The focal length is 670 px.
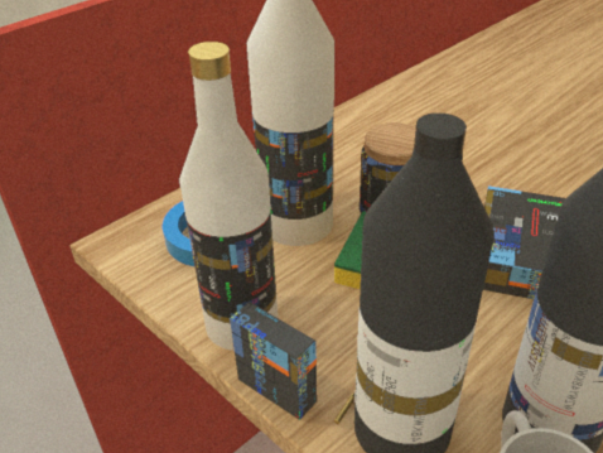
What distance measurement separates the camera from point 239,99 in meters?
1.102

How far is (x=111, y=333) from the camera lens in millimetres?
1135

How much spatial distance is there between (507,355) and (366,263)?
0.915 ft

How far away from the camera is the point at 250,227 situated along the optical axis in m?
0.580

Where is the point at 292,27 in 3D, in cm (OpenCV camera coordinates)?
(-0.9, -18.8, 64.2)

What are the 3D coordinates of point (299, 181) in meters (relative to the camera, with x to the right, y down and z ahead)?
(-0.002, -0.050, 0.736)

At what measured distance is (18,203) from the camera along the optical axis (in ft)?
2.962

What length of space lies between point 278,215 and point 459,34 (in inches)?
35.65

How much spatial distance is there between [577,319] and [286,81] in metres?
0.353

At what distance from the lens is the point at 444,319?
1.466 ft

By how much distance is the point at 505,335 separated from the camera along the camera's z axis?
0.679 m

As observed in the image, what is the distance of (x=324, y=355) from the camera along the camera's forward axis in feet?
2.181

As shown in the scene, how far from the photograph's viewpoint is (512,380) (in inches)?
22.35

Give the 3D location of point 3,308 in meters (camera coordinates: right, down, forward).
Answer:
(-0.886, 0.244, 2.012)

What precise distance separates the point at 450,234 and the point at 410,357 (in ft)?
0.352

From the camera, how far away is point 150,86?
0.969 m
